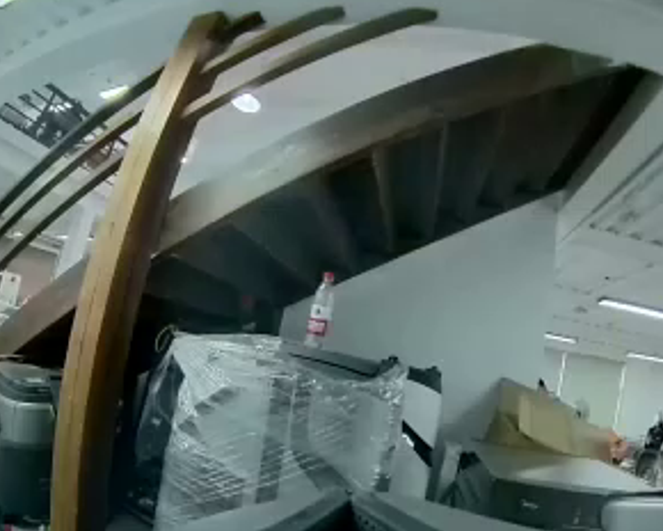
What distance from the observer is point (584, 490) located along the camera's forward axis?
62.8 centimetres

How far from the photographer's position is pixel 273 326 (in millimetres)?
2296

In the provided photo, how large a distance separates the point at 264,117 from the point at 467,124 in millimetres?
873

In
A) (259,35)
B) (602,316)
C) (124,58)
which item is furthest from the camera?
(602,316)

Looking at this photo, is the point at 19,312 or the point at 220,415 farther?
the point at 19,312

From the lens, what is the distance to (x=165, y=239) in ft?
4.007

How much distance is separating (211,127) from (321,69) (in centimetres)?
56.1

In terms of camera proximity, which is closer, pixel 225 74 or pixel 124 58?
pixel 225 74

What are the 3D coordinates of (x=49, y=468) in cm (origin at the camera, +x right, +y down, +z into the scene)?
(-114.6, 75.6, 99.9)

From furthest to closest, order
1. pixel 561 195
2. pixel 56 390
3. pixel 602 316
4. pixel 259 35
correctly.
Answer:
pixel 602 316, pixel 561 195, pixel 259 35, pixel 56 390

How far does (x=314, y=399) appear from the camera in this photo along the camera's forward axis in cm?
82.3

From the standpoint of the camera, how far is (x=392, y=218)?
6.038 feet

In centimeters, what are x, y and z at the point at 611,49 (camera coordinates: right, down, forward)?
(103.7, -87.1, 101.6)

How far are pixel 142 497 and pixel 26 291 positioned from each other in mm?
4017

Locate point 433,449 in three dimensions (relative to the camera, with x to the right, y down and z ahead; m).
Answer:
(0.549, 0.973, 1.622)

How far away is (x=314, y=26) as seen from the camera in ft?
4.282

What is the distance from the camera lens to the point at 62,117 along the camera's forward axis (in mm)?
2450

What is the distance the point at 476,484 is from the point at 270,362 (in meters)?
0.700

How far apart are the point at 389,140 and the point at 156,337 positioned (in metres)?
1.411

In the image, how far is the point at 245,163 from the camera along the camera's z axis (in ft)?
4.026

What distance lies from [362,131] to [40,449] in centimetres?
170.7

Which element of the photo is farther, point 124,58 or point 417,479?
point 124,58

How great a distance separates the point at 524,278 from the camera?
214.5cm
